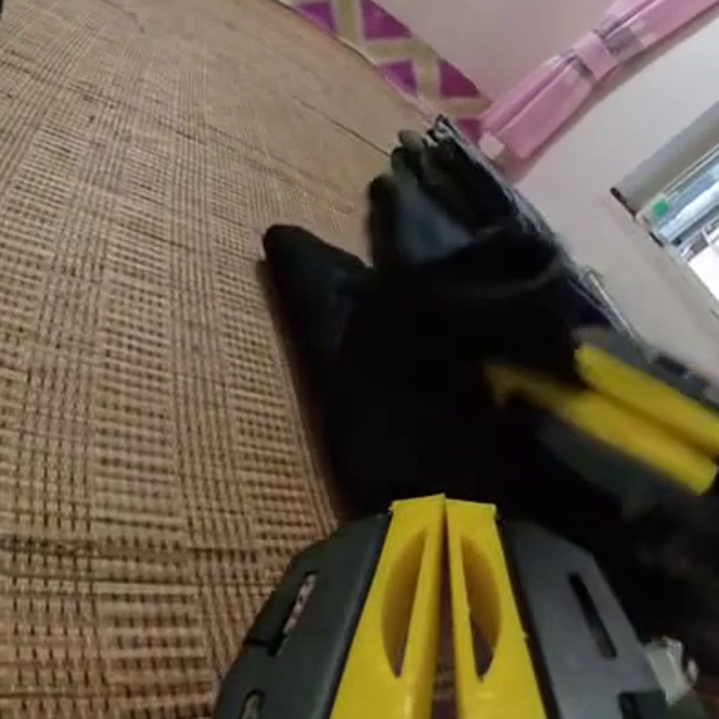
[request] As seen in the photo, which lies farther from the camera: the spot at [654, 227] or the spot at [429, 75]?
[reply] the spot at [429, 75]
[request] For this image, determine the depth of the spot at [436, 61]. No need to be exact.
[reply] 2.4 m
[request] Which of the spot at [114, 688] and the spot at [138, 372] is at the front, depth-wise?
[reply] the spot at [114, 688]
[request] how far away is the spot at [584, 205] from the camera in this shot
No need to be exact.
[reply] 2.1 m
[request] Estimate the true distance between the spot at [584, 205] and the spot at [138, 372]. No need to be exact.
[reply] 2.3 m
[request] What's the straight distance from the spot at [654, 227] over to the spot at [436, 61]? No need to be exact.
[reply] 1.4 m
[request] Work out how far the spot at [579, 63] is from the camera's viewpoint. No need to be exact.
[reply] 2.1 m
